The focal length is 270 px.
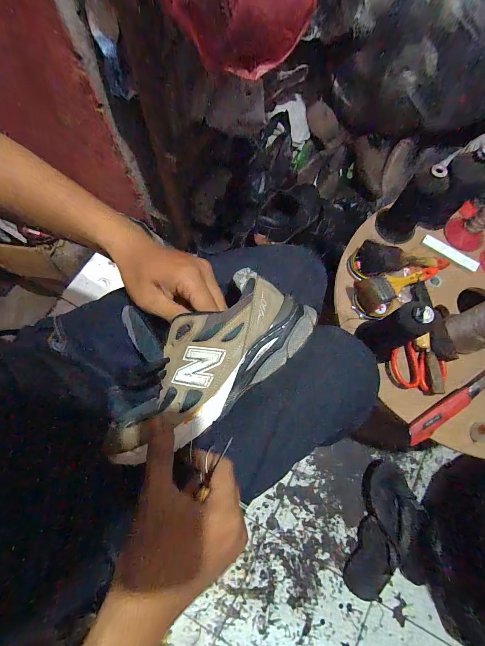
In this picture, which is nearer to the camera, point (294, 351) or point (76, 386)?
point (294, 351)

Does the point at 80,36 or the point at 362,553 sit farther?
the point at 362,553

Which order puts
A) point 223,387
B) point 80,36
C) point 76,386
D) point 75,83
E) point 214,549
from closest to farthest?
point 214,549 < point 223,387 < point 76,386 < point 80,36 < point 75,83

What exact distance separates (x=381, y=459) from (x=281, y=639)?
1.563 ft

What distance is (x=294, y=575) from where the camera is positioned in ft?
1.99

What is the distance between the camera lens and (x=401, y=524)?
0.63 m

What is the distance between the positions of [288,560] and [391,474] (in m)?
0.34

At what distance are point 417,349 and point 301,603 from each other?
2.132ft

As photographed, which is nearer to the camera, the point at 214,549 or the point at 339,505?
the point at 214,549

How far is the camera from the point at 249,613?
57.8 cm

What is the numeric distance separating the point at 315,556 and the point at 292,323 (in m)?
0.69

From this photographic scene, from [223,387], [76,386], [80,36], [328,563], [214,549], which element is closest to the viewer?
[214,549]

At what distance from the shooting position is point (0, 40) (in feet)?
1.67

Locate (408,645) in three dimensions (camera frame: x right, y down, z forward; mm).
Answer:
(380, 742, 561)

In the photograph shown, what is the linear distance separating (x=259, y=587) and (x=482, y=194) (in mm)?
949

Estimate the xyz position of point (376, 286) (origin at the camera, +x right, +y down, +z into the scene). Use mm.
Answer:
(238, -60, 490)

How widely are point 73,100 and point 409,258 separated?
743mm

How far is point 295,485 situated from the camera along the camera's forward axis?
68.3 cm

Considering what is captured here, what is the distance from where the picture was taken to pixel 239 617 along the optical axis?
576 millimetres

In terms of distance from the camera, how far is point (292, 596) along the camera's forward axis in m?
0.59

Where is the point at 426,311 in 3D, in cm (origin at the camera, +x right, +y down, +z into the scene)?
(24.5, -1.2, 36.1)

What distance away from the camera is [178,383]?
0.26 meters

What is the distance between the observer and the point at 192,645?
553mm
